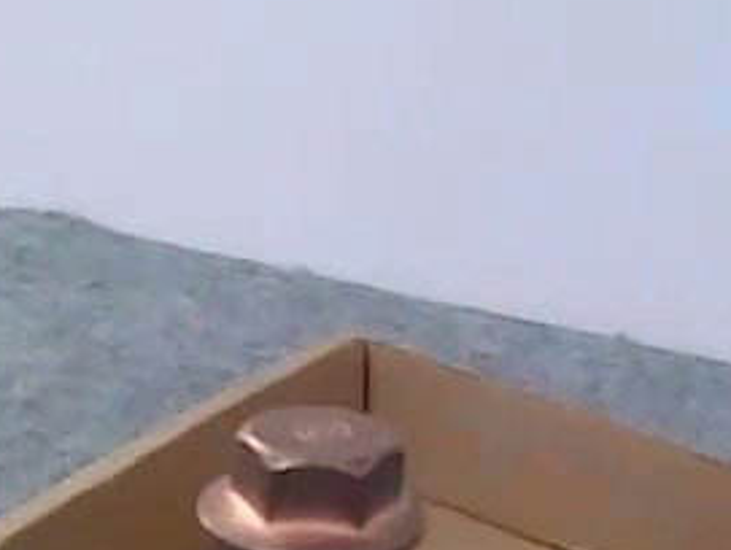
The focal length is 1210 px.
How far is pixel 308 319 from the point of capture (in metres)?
0.419

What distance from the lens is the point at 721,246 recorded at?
403 millimetres

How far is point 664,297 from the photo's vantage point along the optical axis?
41.6cm

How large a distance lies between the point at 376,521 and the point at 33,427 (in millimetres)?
249

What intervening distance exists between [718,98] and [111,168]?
0.751ft

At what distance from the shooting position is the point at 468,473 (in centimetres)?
30.5

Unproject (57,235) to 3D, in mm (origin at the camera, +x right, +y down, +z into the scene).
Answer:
(-118, -15, 472)

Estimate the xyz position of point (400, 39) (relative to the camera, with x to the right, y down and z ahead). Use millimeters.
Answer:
(12, -80, 424)

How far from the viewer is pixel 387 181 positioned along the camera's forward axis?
1.448 feet

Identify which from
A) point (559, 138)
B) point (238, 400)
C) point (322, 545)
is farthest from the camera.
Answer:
point (559, 138)

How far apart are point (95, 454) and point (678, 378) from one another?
0.618 feet

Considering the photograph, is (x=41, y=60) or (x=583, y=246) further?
(x=41, y=60)

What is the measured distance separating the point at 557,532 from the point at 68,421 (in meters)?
0.143

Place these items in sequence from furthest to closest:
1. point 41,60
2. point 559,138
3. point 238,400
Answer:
1. point 41,60
2. point 559,138
3. point 238,400

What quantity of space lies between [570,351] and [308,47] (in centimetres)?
14.1

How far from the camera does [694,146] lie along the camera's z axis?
15.65 inches

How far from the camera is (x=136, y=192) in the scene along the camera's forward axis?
479 mm

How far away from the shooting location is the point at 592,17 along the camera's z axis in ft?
1.308

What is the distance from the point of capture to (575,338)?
16.48 inches

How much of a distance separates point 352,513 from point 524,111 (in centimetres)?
32.1

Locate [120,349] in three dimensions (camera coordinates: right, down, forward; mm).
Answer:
(-79, 24, 389)

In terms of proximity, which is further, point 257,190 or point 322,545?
point 257,190

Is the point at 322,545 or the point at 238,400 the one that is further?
the point at 238,400
